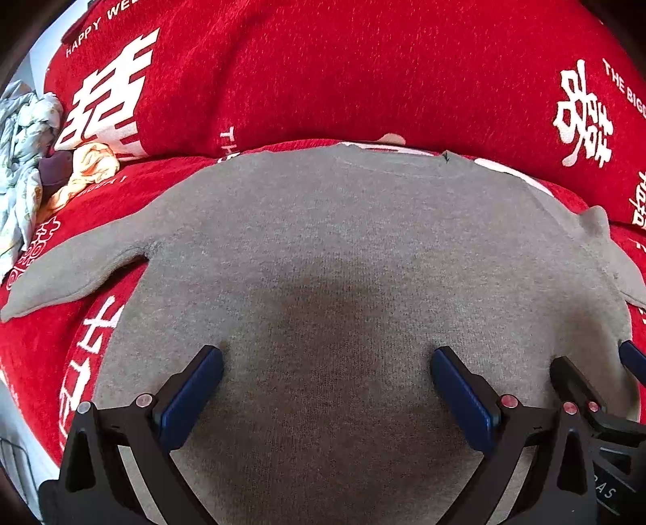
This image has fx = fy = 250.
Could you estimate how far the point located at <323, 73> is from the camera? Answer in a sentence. The point located at <323, 73> lies at roughly 221 mm from the camera.
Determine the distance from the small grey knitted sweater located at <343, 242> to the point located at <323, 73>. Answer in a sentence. The straight-line distance between the small grey knitted sweater located at <343, 242> and the point located at <323, 73> is 223 mm.
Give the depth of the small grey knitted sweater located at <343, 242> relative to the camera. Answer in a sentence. The camera's distance to the small grey knitted sweater located at <343, 242> comes out to 162 mm.
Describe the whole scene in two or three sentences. A grey long-sleeved top is spread out over red fabric printed with white characters. Black gripper fingers with dark blue pads reach in from the bottom of the view, and some crumpled cloths lie at the left.
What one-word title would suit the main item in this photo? Sweater
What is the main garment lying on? Red fabric with white lettering
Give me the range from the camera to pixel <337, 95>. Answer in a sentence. From the look of it, pixel <337, 95> is 243 mm from the camera.
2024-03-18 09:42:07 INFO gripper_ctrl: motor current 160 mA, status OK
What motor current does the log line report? 160 mA
